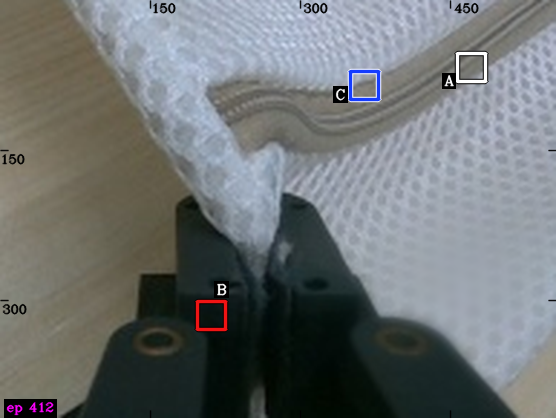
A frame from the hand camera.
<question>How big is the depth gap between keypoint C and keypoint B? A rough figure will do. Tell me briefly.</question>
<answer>0.08 meters.</answer>
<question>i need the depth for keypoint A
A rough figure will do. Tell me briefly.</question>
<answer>0.18 meters from the camera.</answer>
